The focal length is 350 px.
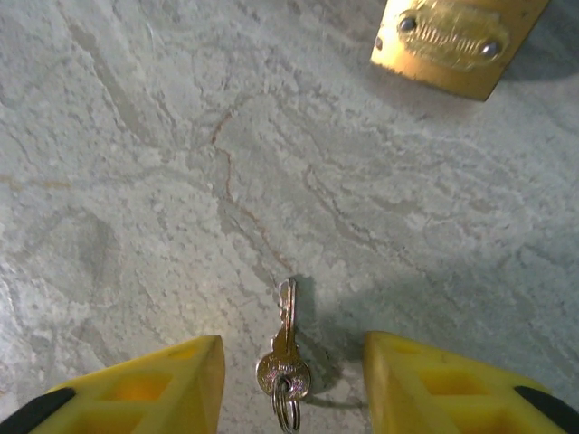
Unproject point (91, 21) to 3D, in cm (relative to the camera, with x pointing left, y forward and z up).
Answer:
(6.1, 10.6, 6.0)

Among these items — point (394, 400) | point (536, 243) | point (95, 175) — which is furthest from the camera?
point (95, 175)

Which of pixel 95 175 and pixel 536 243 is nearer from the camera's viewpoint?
pixel 536 243

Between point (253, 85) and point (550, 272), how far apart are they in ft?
0.300

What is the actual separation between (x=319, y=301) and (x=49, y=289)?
0.283 feet

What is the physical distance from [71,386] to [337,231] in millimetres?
68

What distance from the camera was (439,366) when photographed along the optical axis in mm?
71

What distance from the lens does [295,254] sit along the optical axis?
9.8cm

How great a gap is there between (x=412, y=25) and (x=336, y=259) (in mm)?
58

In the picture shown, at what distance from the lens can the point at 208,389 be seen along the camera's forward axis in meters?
0.077

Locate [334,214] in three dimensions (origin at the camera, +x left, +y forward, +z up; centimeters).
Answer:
(-1.2, 9.6, 0.1)

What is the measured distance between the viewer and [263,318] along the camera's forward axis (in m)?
0.100

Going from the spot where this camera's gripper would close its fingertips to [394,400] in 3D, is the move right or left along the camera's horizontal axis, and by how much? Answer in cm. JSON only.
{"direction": "right", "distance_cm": 1.9}

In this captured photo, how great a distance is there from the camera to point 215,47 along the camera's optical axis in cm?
10.0

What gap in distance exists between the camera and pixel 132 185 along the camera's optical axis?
0.106 metres

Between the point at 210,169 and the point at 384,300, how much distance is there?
0.199ft

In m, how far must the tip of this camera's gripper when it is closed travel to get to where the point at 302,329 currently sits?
0.007

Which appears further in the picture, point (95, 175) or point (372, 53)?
point (95, 175)

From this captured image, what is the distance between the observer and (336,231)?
0.315 feet

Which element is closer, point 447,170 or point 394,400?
point 394,400

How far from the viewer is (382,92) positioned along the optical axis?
0.093 m

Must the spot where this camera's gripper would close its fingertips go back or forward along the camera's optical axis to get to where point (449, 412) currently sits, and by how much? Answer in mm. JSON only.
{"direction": "back", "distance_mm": 36}

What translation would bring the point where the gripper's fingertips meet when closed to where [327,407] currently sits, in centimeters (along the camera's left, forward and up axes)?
(-0.9, 0.5, -1.8)

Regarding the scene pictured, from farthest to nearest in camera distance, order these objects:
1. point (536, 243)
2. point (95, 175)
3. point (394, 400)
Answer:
point (95, 175), point (536, 243), point (394, 400)

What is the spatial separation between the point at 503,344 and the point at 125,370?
9.0 cm

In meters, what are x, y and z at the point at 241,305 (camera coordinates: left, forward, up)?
(0.014, 0.101, -0.025)

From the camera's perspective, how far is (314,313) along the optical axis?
9.8cm
